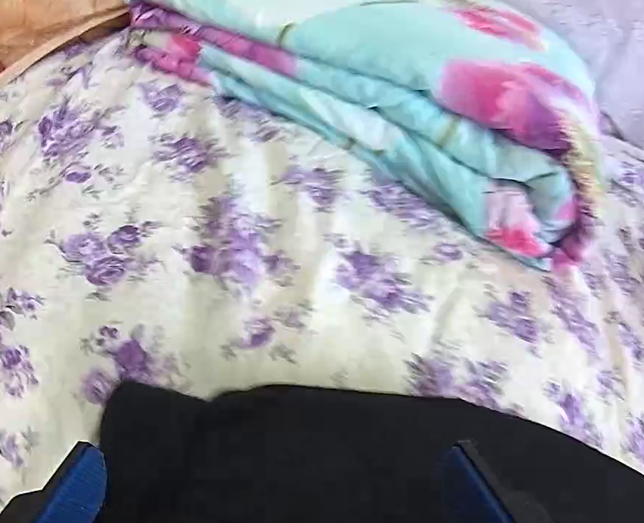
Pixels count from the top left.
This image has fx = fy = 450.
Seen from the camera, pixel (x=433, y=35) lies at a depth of 33.6 centimetres.
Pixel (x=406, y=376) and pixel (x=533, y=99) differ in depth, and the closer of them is pixel (x=406, y=376).
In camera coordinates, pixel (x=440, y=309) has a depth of 25.8 centimetres.
